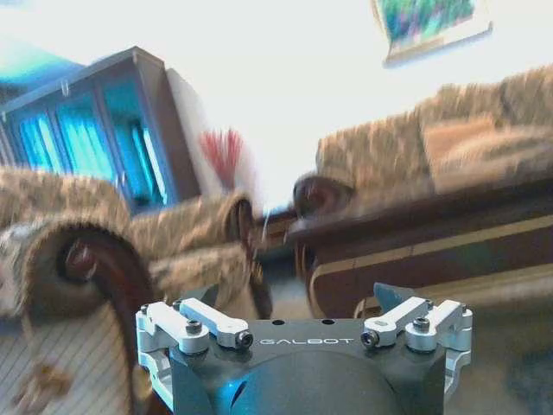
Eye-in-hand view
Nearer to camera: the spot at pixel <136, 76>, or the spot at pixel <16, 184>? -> The spot at pixel <16, 184>.
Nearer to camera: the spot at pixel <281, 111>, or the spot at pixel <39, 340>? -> The spot at pixel <39, 340>.
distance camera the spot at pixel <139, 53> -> 2.77 m.
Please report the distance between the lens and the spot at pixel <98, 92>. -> 2.87 m.
